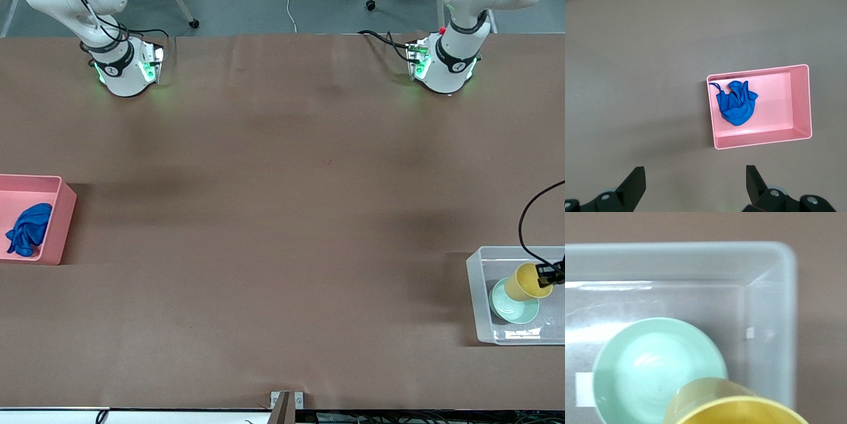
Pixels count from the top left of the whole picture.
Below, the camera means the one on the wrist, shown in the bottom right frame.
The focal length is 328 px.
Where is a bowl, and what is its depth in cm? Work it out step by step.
Position in the image: (649, 377)
Opposite edges: (600, 417), (700, 330)
Size in pixels = sqrt((700 - 600)**2 + (417 - 330)**2) = 133 px
Real size ~ 12.8 cm
Distance = focal length * real size / size in pixels = 328 * 12.8 / 133 = 31.6 cm
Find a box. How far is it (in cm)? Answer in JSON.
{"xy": [776, 258], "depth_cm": 24.4}
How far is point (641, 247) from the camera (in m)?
0.232
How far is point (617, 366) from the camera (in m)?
0.336
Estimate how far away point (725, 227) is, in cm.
33.3
